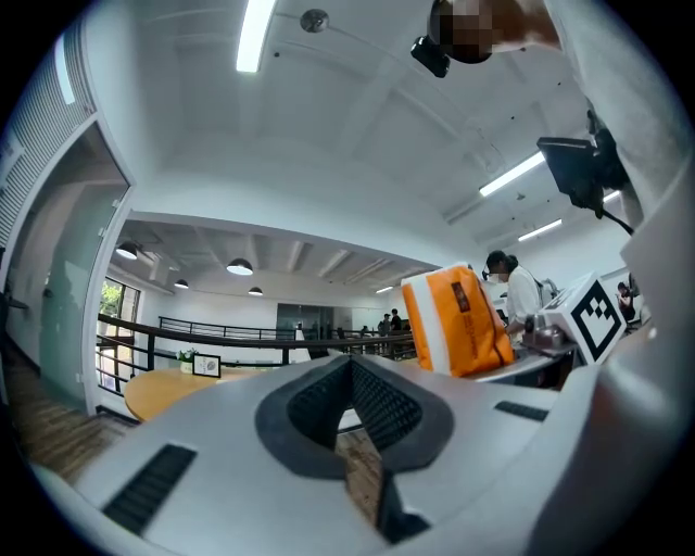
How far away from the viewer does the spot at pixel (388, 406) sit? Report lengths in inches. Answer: About 2.6 in from the camera.
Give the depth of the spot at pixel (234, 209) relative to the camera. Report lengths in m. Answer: It's roughly 1.381 m from the lens.
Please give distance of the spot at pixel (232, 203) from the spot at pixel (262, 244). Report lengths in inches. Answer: Roughly 117.4 in in a straight line.
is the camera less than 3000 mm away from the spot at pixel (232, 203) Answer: Yes.
